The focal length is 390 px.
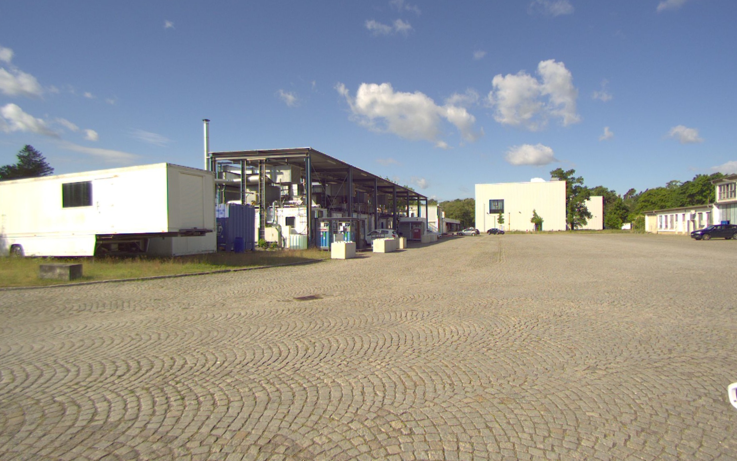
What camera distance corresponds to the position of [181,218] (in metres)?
15.1

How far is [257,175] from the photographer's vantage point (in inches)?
1127

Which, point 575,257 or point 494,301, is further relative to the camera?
point 575,257

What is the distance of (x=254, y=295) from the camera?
961 cm

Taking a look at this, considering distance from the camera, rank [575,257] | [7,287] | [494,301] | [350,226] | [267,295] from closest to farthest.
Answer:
[494,301]
[267,295]
[7,287]
[575,257]
[350,226]

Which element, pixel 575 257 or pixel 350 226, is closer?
pixel 575 257

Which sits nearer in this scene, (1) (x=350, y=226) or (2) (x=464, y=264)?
(2) (x=464, y=264)

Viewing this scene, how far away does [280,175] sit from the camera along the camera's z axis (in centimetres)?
2871

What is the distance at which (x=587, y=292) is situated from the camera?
829 cm

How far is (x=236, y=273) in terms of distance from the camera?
508 inches

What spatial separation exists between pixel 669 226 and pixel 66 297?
81434 millimetres

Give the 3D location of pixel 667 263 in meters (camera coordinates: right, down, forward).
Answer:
(10.48, 1.12, 13.93)

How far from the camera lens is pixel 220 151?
96.5ft

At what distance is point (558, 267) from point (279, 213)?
65.3ft

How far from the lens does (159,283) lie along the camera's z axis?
11.0 m

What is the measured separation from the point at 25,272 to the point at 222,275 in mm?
6045

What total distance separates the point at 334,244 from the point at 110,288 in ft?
38.3

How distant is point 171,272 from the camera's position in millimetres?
13285

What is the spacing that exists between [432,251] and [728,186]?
50011mm

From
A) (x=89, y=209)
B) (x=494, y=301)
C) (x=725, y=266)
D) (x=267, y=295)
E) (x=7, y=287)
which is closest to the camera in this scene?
(x=494, y=301)

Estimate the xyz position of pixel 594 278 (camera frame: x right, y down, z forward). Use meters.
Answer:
(5.91, 1.21, 10.38)

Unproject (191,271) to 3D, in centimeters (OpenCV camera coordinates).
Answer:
(-609, 137, 1353)

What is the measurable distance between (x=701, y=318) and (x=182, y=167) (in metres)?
15.6
